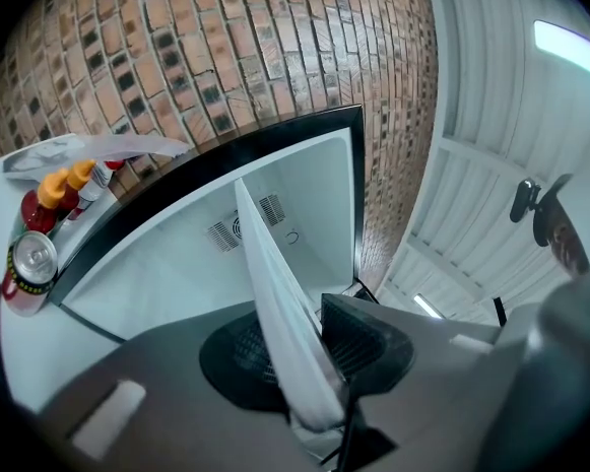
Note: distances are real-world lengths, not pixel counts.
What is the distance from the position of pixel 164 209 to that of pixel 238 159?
74 mm

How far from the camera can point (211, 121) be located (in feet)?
1.001

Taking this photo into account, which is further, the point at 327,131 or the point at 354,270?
the point at 354,270

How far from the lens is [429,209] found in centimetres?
156.7

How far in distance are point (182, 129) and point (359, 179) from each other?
0.429 m

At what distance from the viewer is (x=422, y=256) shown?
1840 mm

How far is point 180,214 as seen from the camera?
0.971 feet

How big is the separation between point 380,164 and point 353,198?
705mm

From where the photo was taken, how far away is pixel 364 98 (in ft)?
1.406

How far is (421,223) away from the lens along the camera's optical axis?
178.5 centimetres

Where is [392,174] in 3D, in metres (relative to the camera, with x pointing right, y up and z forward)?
(0.605, 0.378, 0.800)

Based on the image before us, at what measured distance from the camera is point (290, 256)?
499mm

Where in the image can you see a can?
(31, 262)

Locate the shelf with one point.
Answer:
[279,313]

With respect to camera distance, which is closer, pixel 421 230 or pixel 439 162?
pixel 439 162

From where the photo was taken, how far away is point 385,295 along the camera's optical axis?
372.8cm

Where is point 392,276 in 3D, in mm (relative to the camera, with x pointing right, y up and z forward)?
(2200, -964, 3086)

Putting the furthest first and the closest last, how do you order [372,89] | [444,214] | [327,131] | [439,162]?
1. [444,214]
2. [439,162]
3. [372,89]
4. [327,131]

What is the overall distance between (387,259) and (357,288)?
1902 mm
